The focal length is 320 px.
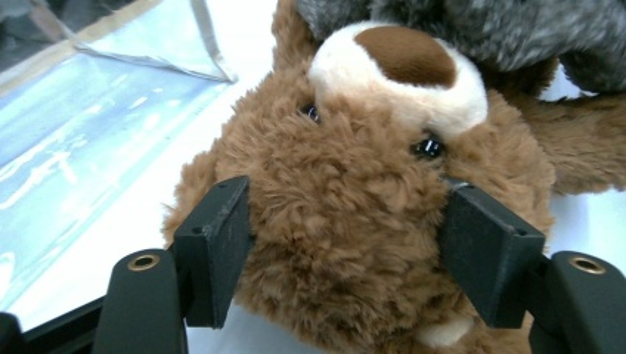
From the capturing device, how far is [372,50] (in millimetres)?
108

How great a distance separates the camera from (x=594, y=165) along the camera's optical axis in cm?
14.2

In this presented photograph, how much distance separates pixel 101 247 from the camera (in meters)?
0.196

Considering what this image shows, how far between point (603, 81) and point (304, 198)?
0.139 meters

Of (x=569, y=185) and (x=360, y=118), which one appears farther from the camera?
(x=569, y=185)

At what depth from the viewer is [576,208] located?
0.648ft

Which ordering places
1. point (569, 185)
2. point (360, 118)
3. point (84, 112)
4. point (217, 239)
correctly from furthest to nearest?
point (84, 112) → point (569, 185) → point (360, 118) → point (217, 239)

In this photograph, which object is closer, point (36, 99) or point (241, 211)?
point (241, 211)

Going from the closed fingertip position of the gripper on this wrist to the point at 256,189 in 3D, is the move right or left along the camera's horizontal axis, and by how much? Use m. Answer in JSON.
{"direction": "left", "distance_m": 0.025}

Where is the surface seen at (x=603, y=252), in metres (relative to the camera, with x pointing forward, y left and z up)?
(0.179, -0.163, -0.043)

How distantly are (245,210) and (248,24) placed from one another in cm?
34.3

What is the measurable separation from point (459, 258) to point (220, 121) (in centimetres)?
22.7

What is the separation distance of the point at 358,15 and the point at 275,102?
0.070 meters

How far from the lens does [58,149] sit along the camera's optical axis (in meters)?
0.252

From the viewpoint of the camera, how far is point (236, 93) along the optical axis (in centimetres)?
28.7

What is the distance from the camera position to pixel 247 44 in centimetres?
34.0

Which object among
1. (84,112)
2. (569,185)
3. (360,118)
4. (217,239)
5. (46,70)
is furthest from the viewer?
(46,70)

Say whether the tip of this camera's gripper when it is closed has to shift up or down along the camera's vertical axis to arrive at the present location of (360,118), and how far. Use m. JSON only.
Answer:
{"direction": "up", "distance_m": 0.025}

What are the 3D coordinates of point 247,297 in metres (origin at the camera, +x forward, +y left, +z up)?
(0.094, 0.019, -0.035)

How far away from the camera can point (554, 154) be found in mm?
147

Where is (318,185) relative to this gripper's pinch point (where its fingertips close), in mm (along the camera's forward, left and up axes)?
(-30, 8, 5)

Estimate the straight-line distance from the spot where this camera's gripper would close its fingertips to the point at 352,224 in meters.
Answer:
0.032

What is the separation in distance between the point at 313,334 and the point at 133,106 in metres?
0.270

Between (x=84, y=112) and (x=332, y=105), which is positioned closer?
(x=332, y=105)

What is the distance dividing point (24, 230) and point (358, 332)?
231 mm

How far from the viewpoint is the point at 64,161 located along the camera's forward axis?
0.244 meters

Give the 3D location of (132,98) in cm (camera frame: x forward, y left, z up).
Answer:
(29.0, 16.5, 7.2)
